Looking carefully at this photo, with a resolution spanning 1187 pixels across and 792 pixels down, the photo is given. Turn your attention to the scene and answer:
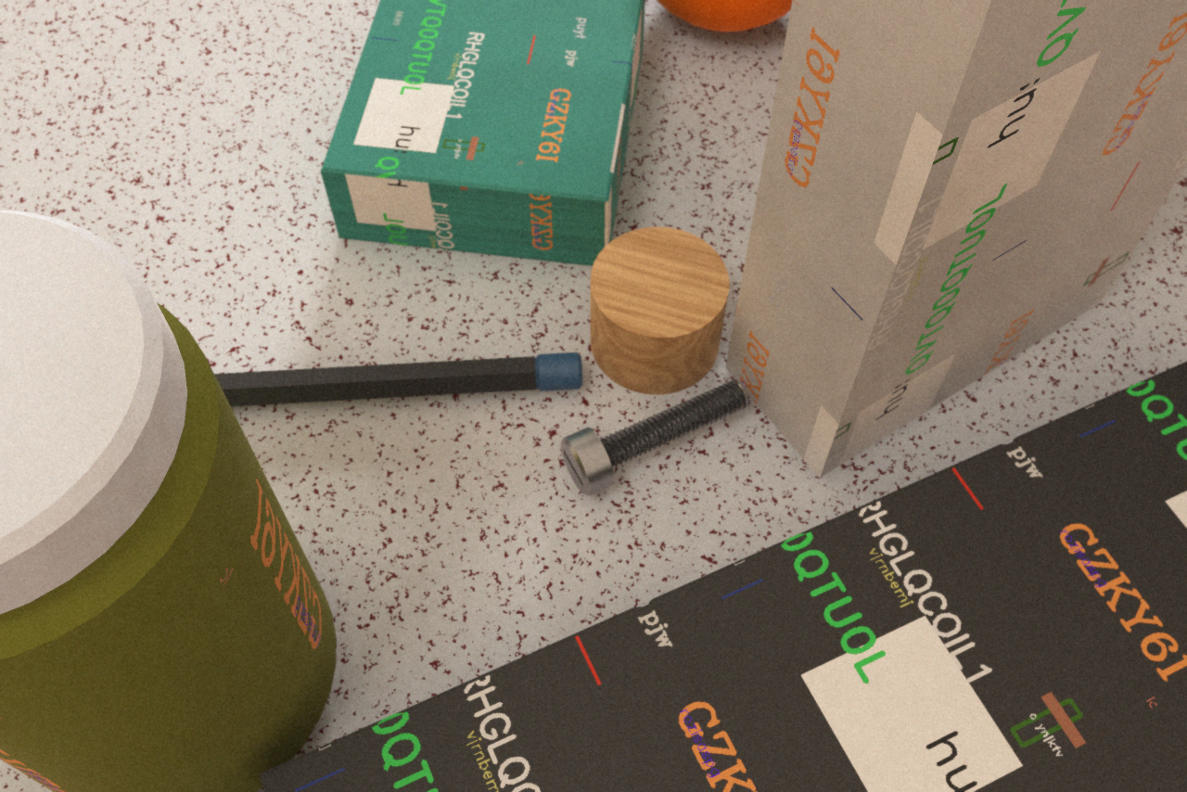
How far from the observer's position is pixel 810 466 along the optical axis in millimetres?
284

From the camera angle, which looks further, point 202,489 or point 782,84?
point 782,84

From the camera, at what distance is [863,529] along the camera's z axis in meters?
0.247

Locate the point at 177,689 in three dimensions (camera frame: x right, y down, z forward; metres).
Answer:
(-0.067, 0.047, 0.187)

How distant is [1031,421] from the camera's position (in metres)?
0.292

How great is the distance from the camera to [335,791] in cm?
21.8

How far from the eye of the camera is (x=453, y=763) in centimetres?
22.1

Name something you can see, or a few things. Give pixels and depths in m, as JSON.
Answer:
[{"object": "pencil", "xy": [403, 379], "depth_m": 0.288}, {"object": "cylinder", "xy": [657, 310], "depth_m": 0.279}]

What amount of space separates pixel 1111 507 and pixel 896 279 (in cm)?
7.8

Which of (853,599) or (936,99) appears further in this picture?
(853,599)

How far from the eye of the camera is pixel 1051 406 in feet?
0.967

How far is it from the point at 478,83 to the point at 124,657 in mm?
194

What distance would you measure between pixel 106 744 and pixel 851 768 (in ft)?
0.435

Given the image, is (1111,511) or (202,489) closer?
(202,489)

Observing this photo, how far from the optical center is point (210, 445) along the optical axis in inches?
6.73

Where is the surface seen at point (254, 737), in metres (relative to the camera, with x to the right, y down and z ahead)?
(-0.064, 0.065, 0.220)

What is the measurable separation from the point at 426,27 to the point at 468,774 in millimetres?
207

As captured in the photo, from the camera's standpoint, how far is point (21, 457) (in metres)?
0.148
